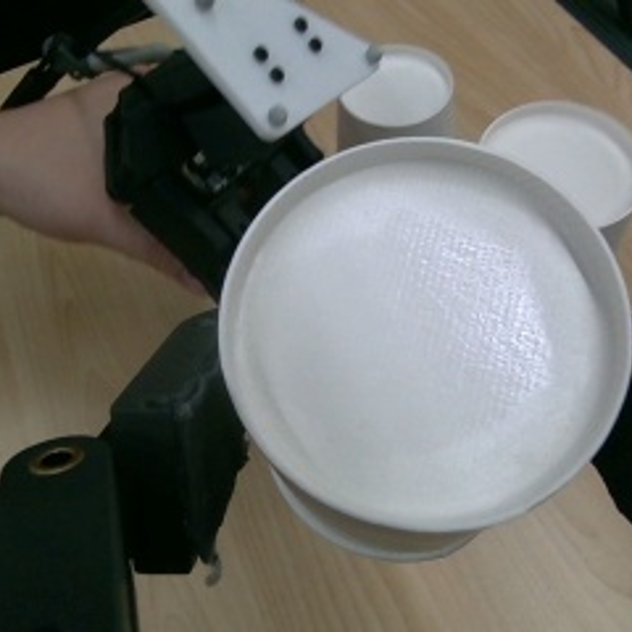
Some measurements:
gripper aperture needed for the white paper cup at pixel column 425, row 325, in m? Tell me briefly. I'd put it at 0.056m.
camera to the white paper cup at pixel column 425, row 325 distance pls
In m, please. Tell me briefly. It's 0.082m away.
